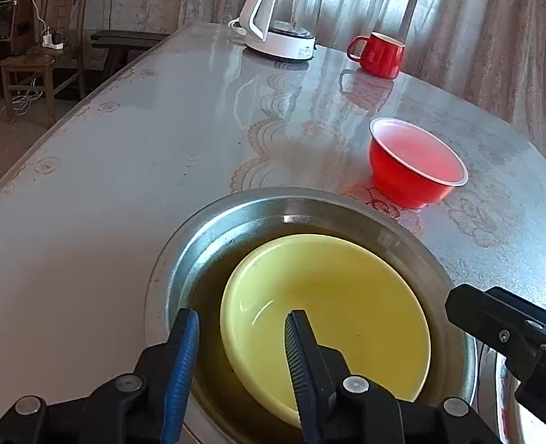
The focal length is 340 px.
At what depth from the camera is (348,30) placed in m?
1.591

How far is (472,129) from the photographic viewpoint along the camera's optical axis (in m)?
0.603

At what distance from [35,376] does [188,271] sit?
0.108 m

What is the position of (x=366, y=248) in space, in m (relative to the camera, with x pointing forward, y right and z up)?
(0.216, 0.061, -0.017)

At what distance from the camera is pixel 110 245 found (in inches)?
8.46

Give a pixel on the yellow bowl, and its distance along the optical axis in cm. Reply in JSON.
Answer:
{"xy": [331, 319], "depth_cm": 20.3}

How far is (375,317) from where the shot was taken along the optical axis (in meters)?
0.194

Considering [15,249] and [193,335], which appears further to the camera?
[15,249]

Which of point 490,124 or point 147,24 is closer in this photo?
point 490,124

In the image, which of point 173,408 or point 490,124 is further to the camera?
point 490,124

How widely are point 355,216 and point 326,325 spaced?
72mm

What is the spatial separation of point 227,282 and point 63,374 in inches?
4.15

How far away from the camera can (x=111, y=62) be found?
1642 millimetres

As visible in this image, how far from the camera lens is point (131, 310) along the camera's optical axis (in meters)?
0.185

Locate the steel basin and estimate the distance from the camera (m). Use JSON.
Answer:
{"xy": [187, 247], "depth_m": 0.163}

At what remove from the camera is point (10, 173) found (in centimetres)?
23.7

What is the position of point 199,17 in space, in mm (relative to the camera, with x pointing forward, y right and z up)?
(1603, -375, 1129)

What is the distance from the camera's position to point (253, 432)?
121 millimetres

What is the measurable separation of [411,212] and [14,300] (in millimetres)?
348
